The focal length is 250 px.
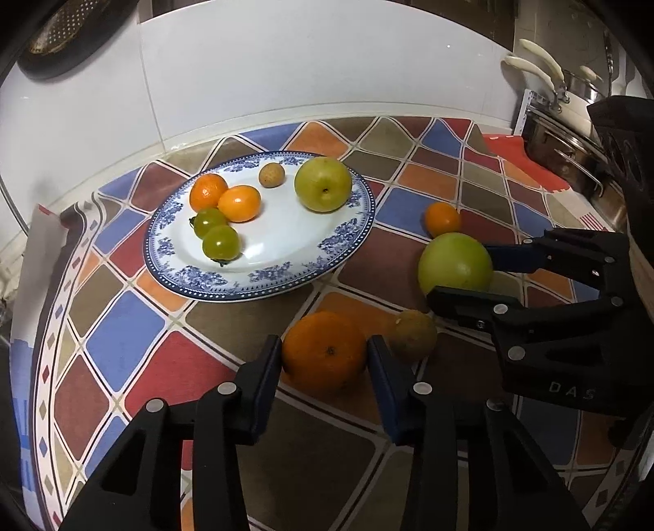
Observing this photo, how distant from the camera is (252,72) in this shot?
0.230 metres

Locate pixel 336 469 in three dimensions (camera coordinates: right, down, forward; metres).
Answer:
(0.006, 0.094, 0.097)

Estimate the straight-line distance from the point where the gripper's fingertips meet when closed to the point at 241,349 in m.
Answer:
0.051

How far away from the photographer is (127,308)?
0.514ft

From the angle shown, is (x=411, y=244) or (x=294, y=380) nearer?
(x=294, y=380)

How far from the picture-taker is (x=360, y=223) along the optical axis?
19.2 cm

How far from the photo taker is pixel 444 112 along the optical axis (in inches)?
13.76

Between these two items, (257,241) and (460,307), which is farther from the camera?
(257,241)

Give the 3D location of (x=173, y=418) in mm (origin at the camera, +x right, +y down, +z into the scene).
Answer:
(-51, 48, 63)

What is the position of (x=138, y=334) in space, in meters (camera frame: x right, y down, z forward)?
(-0.135, 0.042, 0.143)

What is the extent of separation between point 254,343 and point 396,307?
0.092 metres

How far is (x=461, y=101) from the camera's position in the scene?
13.46 inches

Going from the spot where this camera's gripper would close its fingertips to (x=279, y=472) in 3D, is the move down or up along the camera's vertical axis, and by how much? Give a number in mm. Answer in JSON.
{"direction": "down", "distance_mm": 62}

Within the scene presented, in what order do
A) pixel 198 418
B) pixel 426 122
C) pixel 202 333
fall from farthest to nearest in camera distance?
pixel 426 122, pixel 202 333, pixel 198 418

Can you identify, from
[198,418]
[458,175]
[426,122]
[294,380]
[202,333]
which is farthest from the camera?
[426,122]

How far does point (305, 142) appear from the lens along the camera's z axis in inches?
11.61

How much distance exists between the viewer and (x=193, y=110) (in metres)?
0.238

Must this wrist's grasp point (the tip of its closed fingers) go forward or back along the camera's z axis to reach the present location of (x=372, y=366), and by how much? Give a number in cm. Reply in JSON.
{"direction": "back", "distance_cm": 2.6}

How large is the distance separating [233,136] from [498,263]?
31.3 centimetres

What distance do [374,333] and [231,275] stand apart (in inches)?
4.01

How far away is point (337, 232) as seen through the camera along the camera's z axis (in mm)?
190

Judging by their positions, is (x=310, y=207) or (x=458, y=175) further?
(x=458, y=175)

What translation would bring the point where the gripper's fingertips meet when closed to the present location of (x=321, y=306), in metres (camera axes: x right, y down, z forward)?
(-0.001, -0.016, 0.029)

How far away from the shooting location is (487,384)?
0.392 ft

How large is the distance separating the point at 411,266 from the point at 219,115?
299 millimetres

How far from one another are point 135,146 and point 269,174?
0.213 metres

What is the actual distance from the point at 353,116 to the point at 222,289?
301mm
